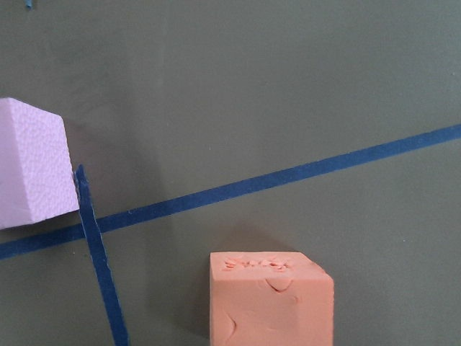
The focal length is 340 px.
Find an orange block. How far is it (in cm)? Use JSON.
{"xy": [271, 298], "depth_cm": 16.7}
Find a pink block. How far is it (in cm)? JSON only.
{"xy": [32, 174], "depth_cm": 16.2}
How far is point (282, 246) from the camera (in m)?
0.23
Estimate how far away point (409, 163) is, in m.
0.24
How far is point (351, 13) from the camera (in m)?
0.23
